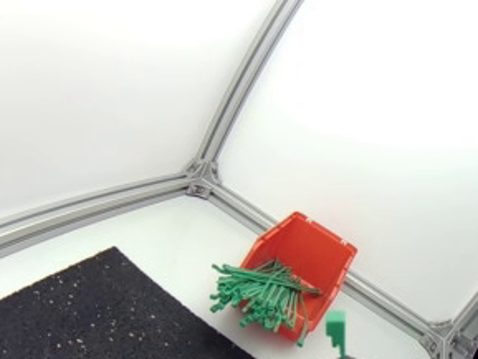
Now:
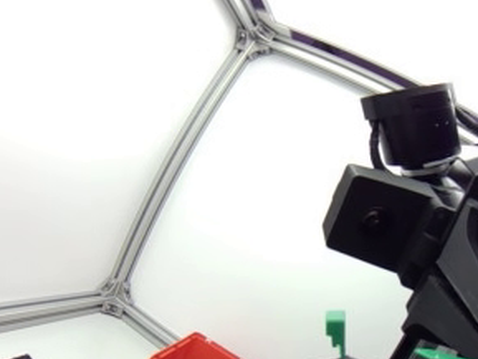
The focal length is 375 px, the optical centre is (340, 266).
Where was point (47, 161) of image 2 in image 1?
[131, 42]
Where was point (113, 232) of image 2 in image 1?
[200, 112]
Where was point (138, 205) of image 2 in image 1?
[226, 84]
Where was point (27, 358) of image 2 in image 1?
[114, 250]
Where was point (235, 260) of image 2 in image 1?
[335, 139]
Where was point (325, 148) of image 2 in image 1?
[433, 29]
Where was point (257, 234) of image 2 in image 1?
[359, 112]
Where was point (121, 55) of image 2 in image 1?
out of view
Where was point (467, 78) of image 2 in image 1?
out of view
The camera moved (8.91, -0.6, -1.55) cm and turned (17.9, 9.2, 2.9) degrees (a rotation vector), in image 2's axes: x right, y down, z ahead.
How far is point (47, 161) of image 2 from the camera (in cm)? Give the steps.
In image 1: (131, 42)
Lens distortion: too large to triangulate
Depth: about 46.7 cm
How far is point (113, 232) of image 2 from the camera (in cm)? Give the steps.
In image 1: (200, 112)
Lens distortion: too large to triangulate
Depth: about 75.2 cm
